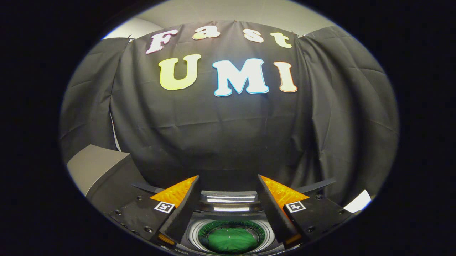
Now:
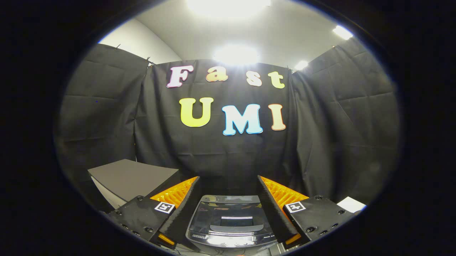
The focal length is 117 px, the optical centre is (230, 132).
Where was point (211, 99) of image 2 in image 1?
[198, 56]
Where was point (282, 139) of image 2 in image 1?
[293, 106]
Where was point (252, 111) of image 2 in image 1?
[253, 66]
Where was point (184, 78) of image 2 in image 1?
[165, 41]
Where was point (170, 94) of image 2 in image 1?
[149, 59]
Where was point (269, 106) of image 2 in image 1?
[275, 63]
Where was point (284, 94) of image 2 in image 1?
[291, 54]
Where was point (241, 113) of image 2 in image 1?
[239, 69]
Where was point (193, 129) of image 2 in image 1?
[176, 93]
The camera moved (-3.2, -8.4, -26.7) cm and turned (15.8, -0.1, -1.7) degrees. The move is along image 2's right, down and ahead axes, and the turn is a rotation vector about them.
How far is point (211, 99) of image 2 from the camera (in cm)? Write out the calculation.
Same point in image 1: (198, 56)
Lens distortion: too large to triangulate
Depth by eye ≈ 107.9 cm
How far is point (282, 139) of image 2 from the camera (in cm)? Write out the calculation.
Same point in image 1: (293, 106)
Lens distortion: too large to triangulate
Depth by eye ≈ 107.5 cm
